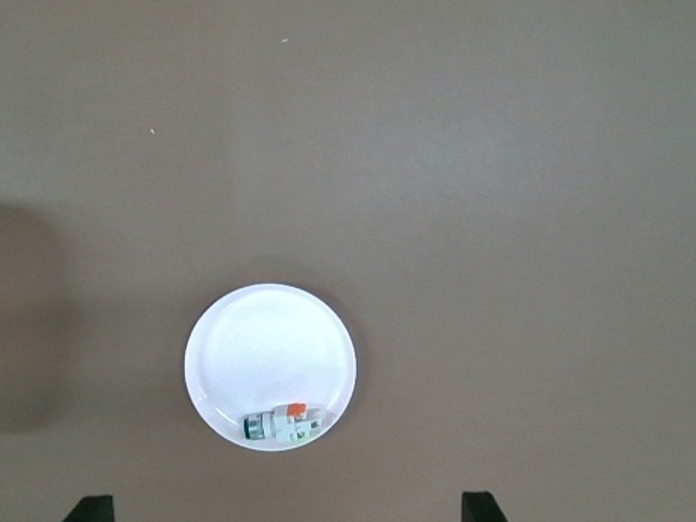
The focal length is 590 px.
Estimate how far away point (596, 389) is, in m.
0.648
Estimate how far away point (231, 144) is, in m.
0.618
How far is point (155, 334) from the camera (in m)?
0.644
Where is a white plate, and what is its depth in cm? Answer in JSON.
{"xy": [269, 348], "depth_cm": 63.9}
